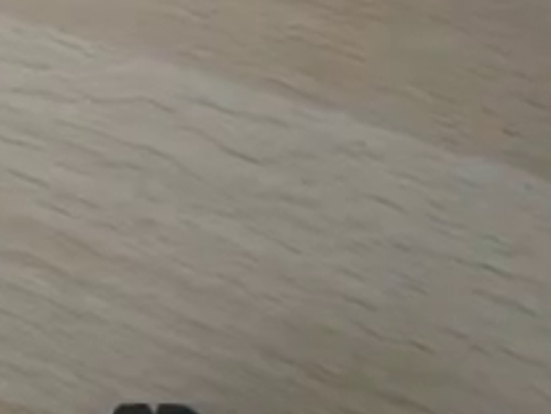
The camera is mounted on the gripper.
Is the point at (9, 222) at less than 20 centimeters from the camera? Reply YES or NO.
YES.
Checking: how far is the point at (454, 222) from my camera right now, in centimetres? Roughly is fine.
11 centimeters.
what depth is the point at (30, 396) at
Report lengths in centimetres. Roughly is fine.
11 centimeters.
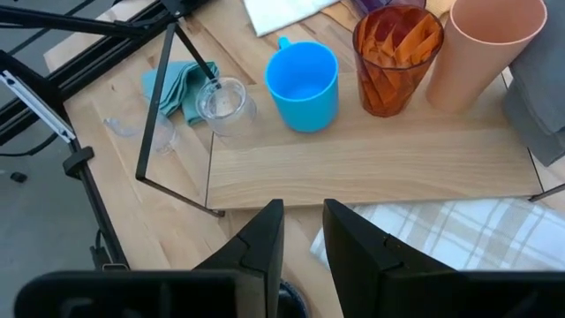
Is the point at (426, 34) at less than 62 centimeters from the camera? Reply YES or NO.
YES.
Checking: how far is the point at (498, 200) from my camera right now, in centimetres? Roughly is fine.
33 centimeters.
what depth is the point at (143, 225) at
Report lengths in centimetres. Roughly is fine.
45 centimeters.
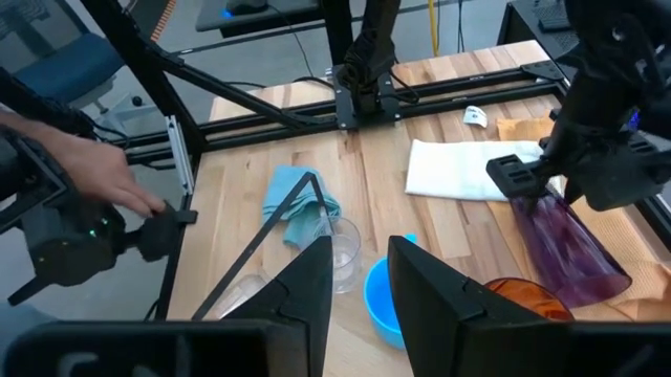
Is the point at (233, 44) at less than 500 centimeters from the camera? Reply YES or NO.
YES.
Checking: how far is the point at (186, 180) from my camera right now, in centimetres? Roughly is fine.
66 centimeters.
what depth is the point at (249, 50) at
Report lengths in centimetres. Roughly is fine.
256 centimeters.
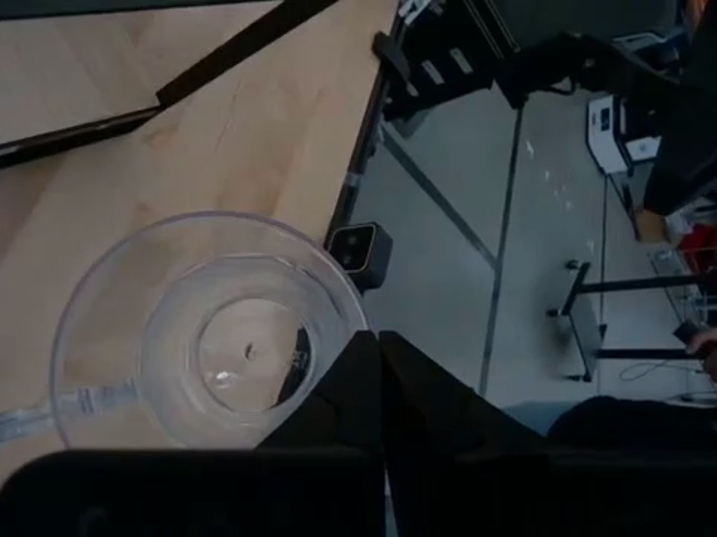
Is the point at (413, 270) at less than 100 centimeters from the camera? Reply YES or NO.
NO.
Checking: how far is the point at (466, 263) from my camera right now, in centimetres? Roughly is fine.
246 centimeters.
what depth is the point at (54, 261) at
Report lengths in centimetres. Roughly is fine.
25 centimeters.
